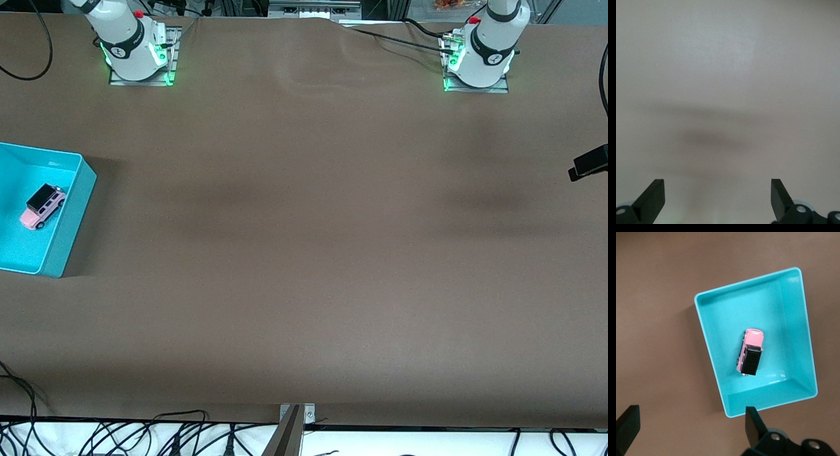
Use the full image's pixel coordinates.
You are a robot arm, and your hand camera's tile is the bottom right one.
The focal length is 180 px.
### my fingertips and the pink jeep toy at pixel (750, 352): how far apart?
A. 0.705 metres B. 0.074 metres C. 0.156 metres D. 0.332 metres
D

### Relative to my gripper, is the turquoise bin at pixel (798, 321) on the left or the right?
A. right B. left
A

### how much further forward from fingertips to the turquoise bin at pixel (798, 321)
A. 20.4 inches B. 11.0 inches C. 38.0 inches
B

